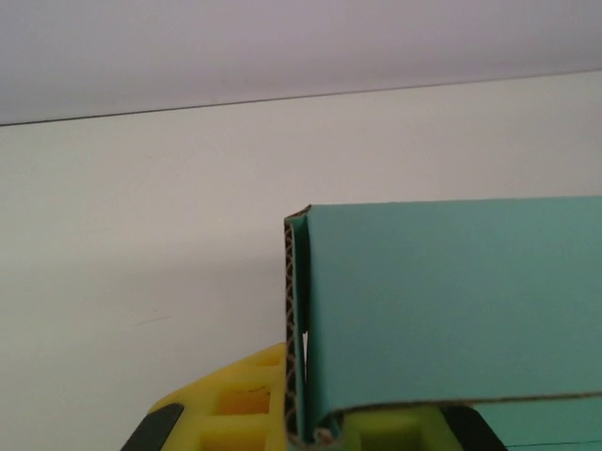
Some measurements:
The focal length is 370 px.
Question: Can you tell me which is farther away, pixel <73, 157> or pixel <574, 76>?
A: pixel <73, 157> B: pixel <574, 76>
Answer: B

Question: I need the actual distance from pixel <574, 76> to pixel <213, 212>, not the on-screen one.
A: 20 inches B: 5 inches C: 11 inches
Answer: A

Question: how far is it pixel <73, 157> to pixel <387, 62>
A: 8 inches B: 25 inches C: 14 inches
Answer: C

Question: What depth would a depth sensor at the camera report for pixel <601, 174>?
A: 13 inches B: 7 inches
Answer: A

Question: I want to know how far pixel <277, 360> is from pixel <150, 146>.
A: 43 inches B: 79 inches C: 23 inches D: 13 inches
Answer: D

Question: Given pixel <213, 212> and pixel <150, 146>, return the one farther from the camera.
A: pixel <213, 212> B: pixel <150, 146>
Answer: B

